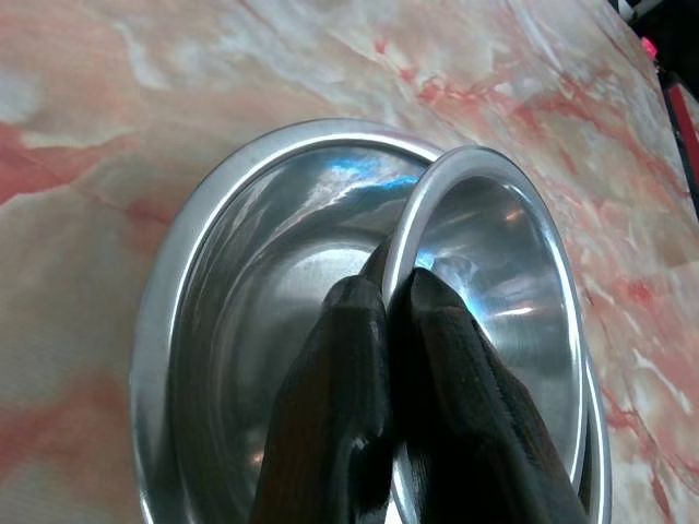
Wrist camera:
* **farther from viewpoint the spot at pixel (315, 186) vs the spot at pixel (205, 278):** the spot at pixel (315, 186)
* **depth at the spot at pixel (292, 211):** 16cm
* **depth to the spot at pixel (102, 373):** 12cm
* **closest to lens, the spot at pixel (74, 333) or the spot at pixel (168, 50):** the spot at pixel (74, 333)
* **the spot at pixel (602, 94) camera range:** 52cm
